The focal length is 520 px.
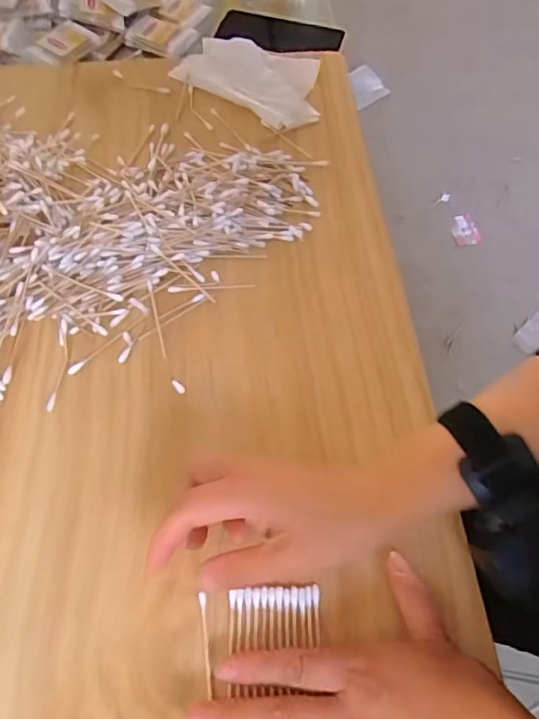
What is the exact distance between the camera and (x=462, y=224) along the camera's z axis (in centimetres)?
112.0

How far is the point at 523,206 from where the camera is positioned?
1.230 meters

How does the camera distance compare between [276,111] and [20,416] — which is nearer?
[20,416]

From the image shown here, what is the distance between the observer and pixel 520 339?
100.5 cm

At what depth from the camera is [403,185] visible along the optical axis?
44.82 inches

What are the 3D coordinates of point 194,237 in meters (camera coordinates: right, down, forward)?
(-0.063, -0.104, 0.439)

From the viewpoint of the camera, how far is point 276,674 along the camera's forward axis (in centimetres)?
29.1

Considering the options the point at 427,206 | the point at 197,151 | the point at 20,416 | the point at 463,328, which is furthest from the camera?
the point at 427,206

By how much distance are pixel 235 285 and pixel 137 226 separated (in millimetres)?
94

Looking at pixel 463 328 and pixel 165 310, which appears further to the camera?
pixel 463 328

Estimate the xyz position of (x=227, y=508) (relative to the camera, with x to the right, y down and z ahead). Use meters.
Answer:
(-0.021, 0.078, 0.285)

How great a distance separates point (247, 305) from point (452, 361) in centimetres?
66.7

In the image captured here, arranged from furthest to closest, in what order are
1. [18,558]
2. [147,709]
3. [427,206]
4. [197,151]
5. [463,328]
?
[427,206]
[463,328]
[197,151]
[18,558]
[147,709]

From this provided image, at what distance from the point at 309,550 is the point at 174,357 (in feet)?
0.607

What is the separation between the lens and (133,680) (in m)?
0.311

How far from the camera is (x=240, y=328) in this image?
0.408 meters

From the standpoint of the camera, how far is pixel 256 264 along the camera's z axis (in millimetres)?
437

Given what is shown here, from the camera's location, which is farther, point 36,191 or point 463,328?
point 463,328

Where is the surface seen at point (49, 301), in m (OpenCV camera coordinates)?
(-0.170, -0.046, 0.416)

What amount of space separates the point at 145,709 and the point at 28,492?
0.147 m

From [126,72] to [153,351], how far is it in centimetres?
34.4

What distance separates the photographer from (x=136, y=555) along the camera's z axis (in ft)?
1.110

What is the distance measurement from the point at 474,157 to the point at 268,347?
101.3cm
